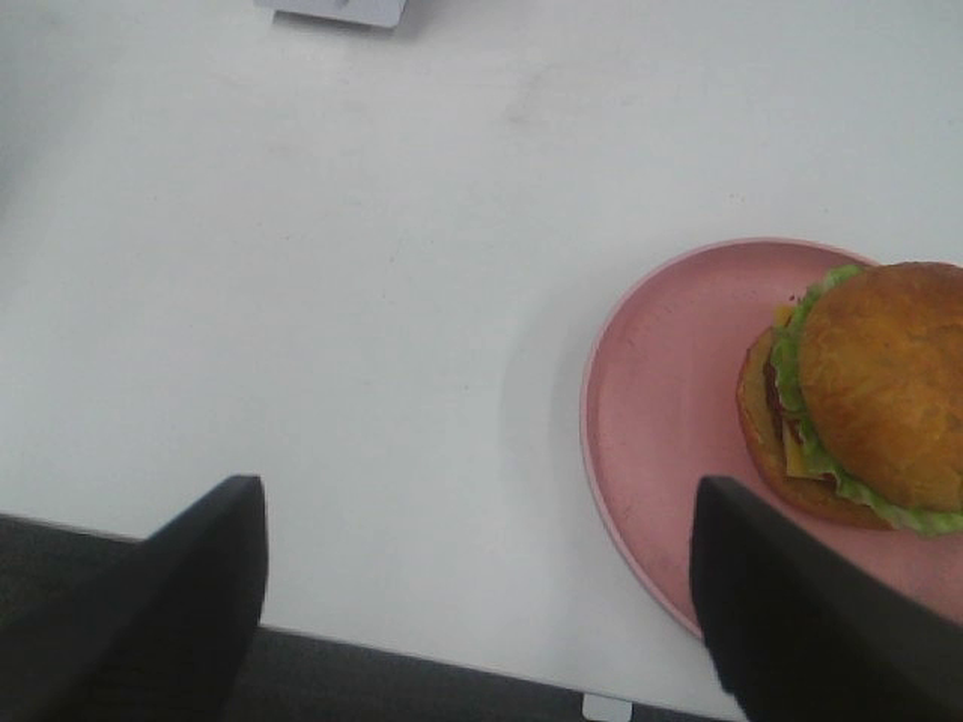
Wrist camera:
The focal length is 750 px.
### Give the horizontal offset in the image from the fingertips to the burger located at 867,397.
Right 169 millimeters.

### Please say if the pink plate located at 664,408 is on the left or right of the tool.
Right.

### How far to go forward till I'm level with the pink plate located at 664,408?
229 millimeters.

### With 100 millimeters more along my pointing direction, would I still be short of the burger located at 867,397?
Yes.

